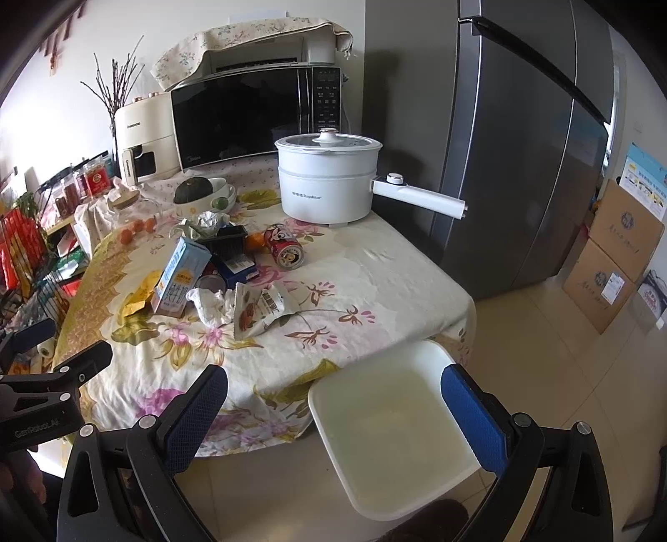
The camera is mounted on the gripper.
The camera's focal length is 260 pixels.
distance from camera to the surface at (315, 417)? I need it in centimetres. Roughly 29.7 centimeters from the viewpoint.
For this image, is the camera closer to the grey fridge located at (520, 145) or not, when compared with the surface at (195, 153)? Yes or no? yes
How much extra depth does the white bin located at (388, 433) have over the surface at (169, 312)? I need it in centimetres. It's 13.6 centimeters deeper.
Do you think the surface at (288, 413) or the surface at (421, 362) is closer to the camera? The nearer one is the surface at (288, 413).
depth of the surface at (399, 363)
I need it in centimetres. Roughly 40.5 centimeters.
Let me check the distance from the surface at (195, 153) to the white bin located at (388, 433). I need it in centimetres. ~81.3 centimeters
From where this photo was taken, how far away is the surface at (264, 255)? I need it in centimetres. Around 46.1 centimeters.
